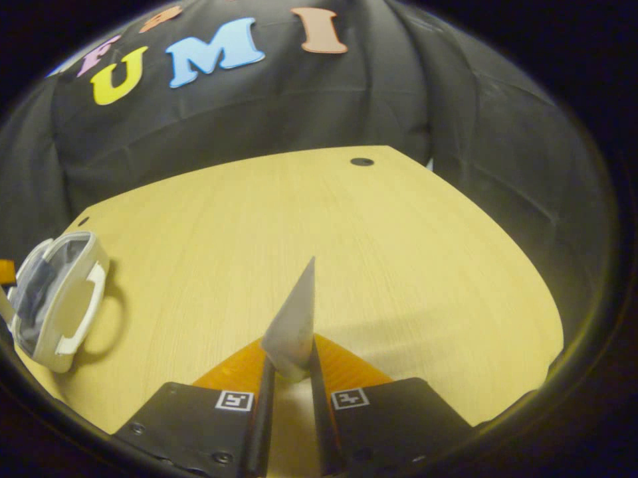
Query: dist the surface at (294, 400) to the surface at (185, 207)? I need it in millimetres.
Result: Roughly 385 mm.
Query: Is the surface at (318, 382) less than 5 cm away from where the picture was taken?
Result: No.
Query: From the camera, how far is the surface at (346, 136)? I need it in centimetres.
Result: 60.7 cm from the camera.
